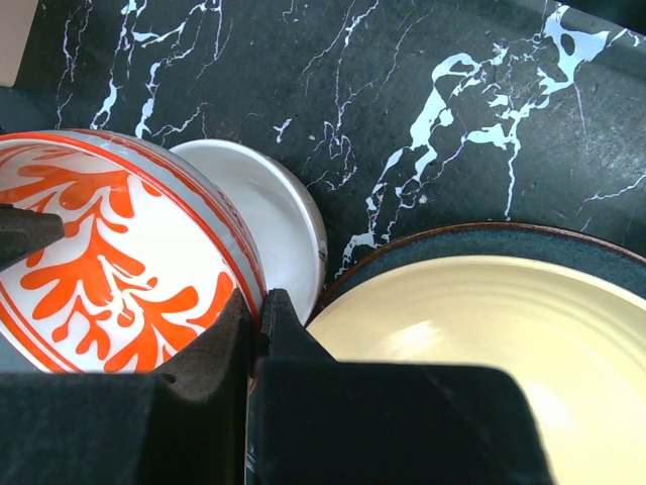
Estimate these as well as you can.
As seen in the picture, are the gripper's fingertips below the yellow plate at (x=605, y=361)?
No.

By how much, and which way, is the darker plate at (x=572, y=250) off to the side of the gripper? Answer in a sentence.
Measured sideways from the fingers, the position of the darker plate at (x=572, y=250) is 0.126 meters right.

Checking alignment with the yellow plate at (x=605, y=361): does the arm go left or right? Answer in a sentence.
To reach the yellow plate at (x=605, y=361), the hand has to go right.

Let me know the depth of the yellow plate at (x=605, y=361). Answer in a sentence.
The yellow plate at (x=605, y=361) is at a depth of 0.174 meters.

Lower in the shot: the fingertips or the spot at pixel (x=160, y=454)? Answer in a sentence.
The spot at pixel (x=160, y=454) is lower in the shot.

